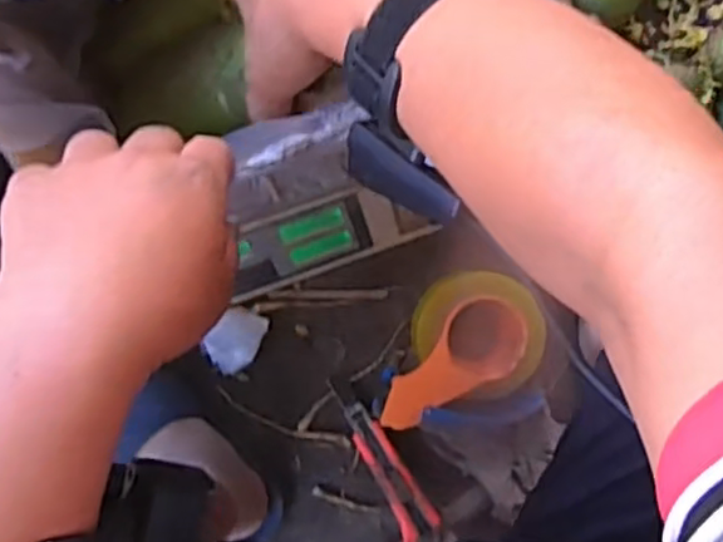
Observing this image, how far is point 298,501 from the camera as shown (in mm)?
797

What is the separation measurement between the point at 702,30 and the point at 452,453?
1.562 feet

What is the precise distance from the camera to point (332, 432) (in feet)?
2.618

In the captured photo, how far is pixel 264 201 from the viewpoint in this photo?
67.9cm

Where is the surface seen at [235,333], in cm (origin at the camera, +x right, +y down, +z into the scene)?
(-11.4, 5.8, 77.0)

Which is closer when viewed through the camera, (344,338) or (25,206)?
(25,206)

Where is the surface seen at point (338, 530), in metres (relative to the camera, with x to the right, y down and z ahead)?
(-0.022, 0.257, 0.810)

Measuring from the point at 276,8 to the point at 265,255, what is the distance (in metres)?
0.384

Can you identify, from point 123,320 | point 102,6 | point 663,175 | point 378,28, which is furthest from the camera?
point 102,6

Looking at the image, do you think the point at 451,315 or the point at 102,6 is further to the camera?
the point at 451,315

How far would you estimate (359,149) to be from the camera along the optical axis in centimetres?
37.6

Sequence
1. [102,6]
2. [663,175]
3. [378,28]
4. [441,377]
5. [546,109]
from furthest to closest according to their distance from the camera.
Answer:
[441,377] → [102,6] → [378,28] → [546,109] → [663,175]

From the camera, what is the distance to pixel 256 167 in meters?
0.417

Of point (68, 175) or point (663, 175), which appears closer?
point (663, 175)

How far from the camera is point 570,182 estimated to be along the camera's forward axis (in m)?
0.240

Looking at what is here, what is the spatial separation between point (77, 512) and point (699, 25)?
2.333 ft

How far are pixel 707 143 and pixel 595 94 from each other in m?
0.038

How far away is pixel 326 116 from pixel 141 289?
0.547 ft

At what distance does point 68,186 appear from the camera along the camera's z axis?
0.333m

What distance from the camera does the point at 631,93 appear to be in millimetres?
252

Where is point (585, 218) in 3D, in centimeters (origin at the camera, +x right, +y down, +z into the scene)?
(6.7, -1.6, 23.9)

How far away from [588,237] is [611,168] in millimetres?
22

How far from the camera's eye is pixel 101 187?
12.93 inches
